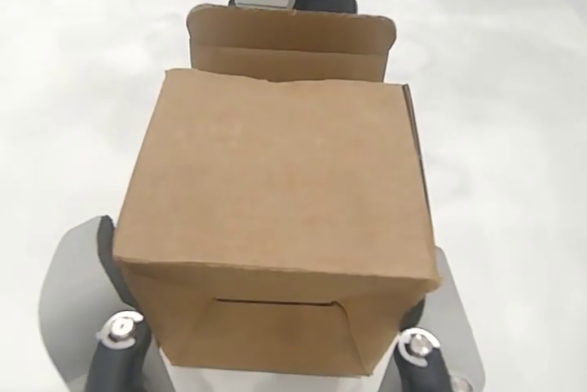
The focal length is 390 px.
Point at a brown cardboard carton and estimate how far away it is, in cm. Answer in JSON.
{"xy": [275, 178], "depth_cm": 10.6}
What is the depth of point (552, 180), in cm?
23.4
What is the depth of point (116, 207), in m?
0.200
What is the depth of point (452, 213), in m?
0.213
